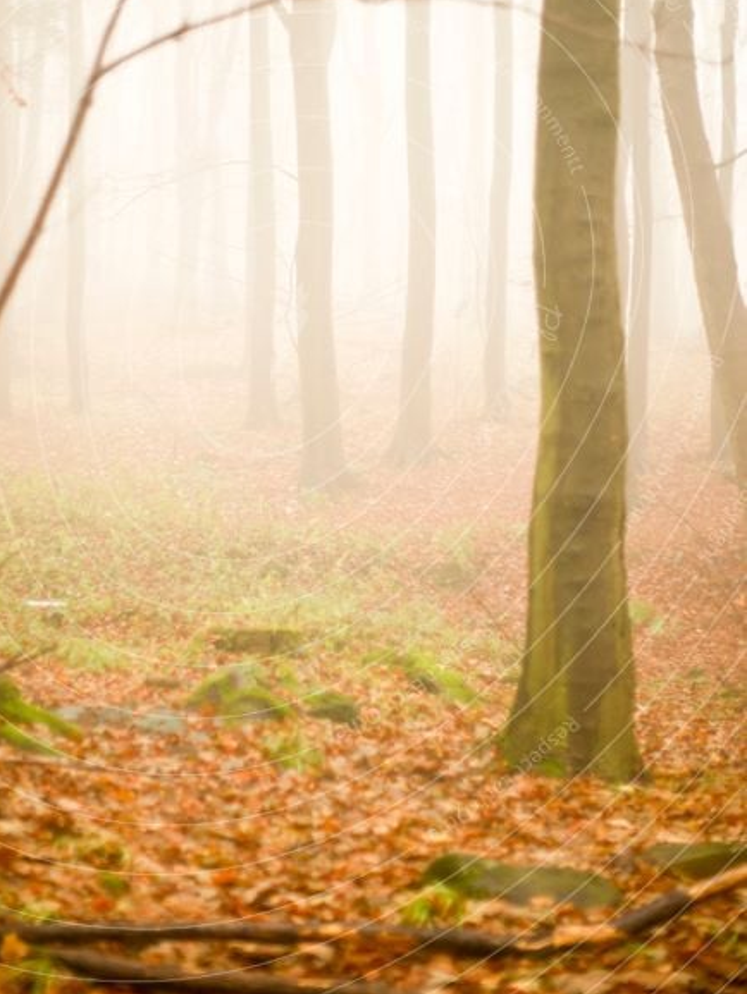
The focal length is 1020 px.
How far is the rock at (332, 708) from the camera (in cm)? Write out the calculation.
Endpoints: (305, 701), (359, 715)
True size ≈ 36.8 cm
Size in pixels = √((359 - 305)² + (715 - 701)²) = 56 px
Depth = focal length × true size / size in pixels = 1020 × 36.8 / 56 = 670.3 cm
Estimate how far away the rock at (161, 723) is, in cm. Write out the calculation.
Endpoints: (135, 723), (187, 723)
True size ≈ 32.2 cm
Size in pixels = 187 - 135 = 52 px
Depth = focal length × true size / size in pixels = 1020 × 32.2 / 52 = 631.6 cm
